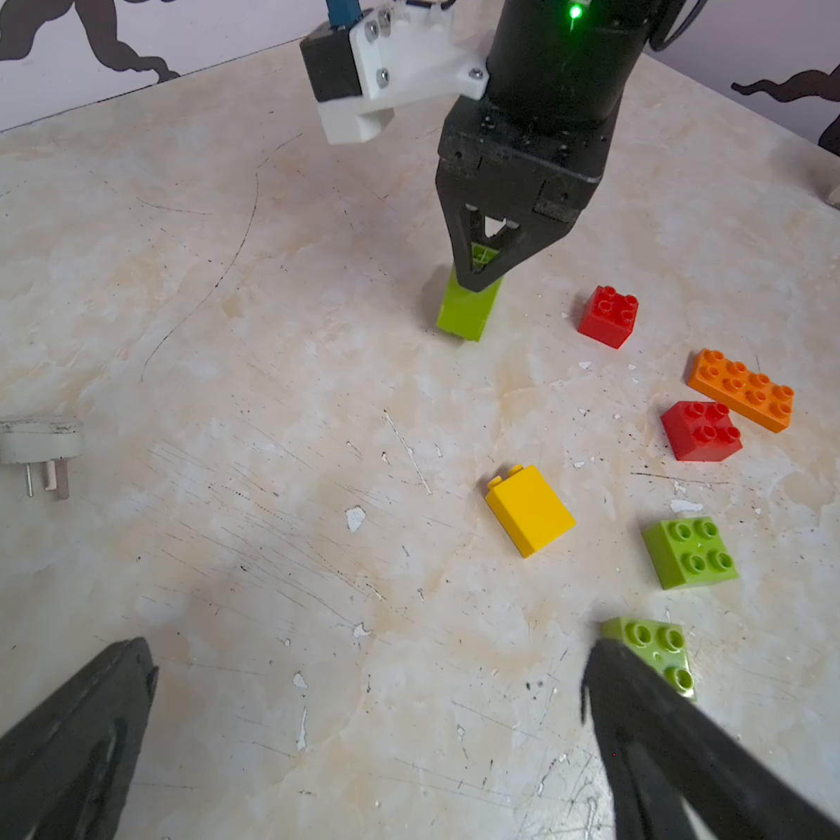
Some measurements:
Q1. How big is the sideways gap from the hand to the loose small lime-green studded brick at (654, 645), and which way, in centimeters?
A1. 14.5 centimeters to the right.

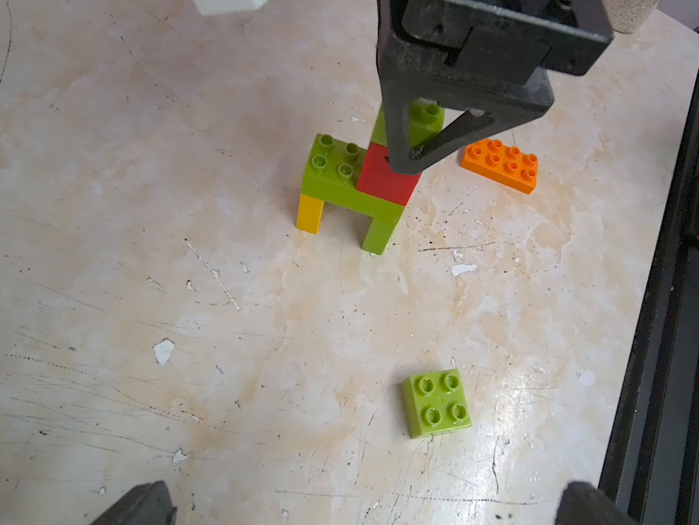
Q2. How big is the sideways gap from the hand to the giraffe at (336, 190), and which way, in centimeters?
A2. 1.2 centimeters to the left.

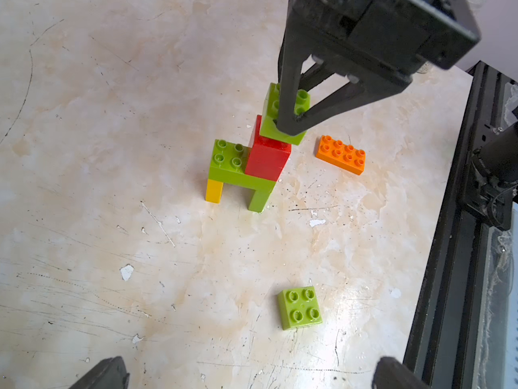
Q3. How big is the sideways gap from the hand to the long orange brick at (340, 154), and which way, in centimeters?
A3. 12.4 centimeters to the right.

